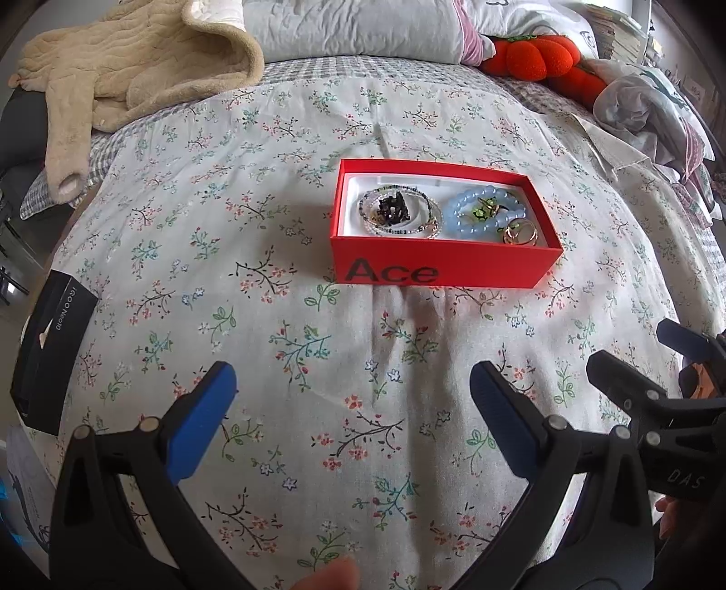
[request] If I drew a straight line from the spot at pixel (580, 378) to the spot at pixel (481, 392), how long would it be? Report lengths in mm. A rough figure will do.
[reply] 160 mm
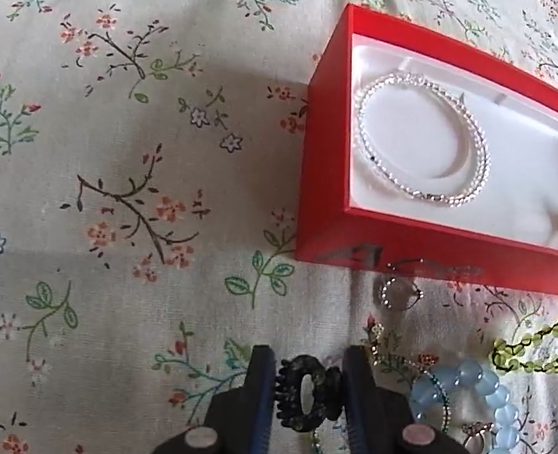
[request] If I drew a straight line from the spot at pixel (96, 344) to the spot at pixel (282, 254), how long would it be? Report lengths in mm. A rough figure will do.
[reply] 82 mm
